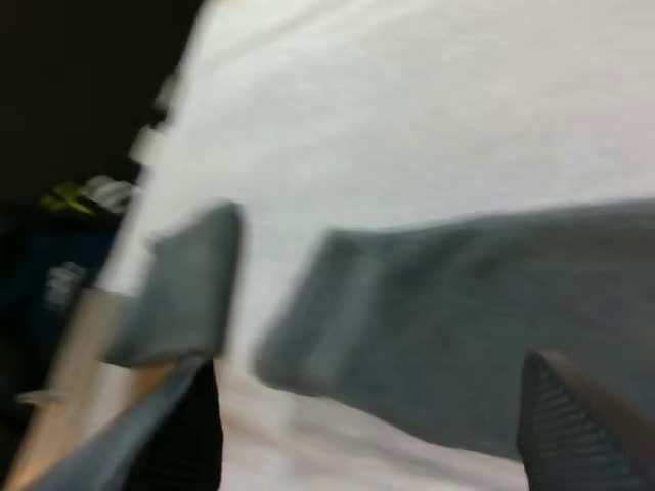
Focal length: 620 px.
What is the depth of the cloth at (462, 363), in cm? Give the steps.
True size ≈ 14.7 cm
Edge pixels: (449, 224), (471, 449)
Apparent size = √((471 − 449)² + (449 − 224)²) = 226 px
Distance = focal length × true size ÷ apparent size = 620 × 14.7 ÷ 226 = 40.3 cm
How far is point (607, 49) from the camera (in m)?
0.385
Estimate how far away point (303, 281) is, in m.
0.506
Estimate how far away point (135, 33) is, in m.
0.996
